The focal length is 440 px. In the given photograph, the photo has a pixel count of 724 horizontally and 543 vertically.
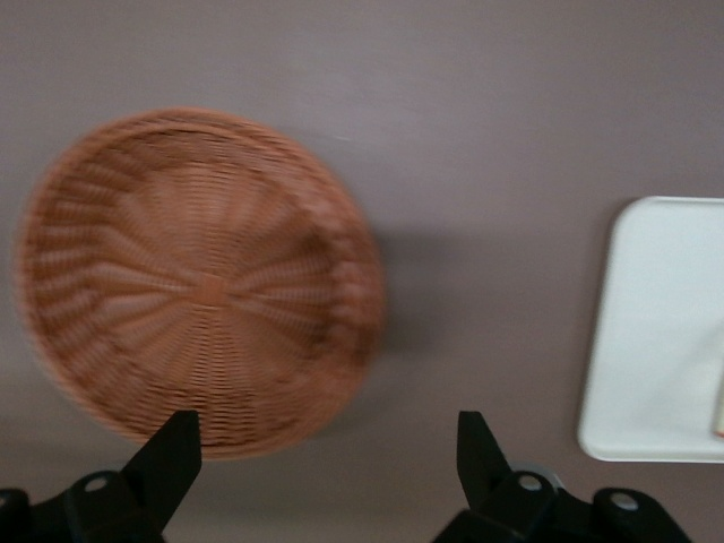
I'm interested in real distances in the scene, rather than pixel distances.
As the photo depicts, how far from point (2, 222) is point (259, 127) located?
0.262 meters

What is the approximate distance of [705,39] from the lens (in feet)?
1.174

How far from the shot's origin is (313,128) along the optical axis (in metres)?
0.370

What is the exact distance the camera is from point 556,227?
0.395m

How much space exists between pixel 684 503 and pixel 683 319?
213 millimetres

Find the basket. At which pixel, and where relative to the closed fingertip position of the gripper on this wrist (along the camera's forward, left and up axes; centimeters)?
(198, 278), offset (22.5, 13.6, 5.1)

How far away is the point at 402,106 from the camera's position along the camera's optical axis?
1.207 ft

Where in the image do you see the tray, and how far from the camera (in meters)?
(661, 328), 0.417 meters

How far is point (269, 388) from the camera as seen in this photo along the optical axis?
411mm

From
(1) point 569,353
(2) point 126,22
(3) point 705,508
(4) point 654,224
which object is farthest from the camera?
(3) point 705,508

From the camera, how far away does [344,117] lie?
36.9 centimetres

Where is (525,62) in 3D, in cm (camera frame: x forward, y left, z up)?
(36.1, -13.3, 17.8)

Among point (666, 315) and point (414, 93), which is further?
point (666, 315)

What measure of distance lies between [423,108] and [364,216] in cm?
10.4

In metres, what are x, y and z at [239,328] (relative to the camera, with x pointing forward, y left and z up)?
(0.400, 0.115, -0.047)

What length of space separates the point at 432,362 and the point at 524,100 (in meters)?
0.249

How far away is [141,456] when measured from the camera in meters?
0.117

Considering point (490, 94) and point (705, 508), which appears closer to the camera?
point (490, 94)

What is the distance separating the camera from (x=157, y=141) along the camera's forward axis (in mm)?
329
